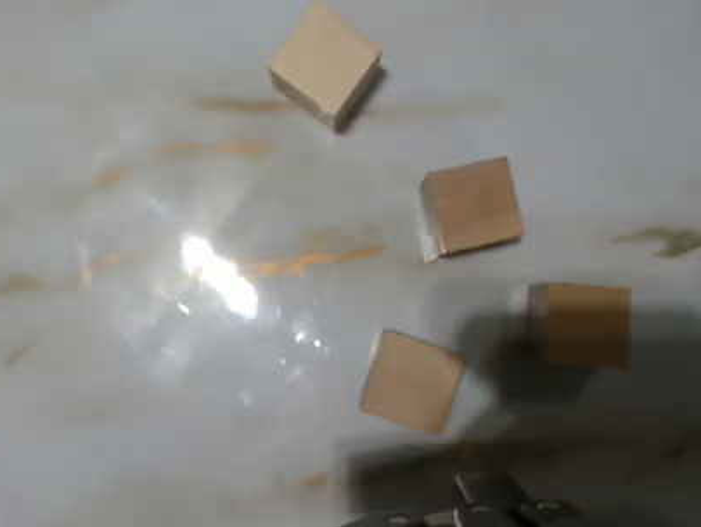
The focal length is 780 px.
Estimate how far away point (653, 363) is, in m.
0.314
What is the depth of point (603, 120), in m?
0.314
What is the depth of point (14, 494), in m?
0.305
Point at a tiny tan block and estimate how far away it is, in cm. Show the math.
Position in the image: (416, 373)
Edges: (372, 369), (454, 397)
Size in the image = sqrt((454 - 372)^2 + (397 - 369)^2) = 87 px
Physical size: about 3.1 cm
Depth = focal length * physical size / size in the image = 780 * 3.1 / 87 = 27.8 cm
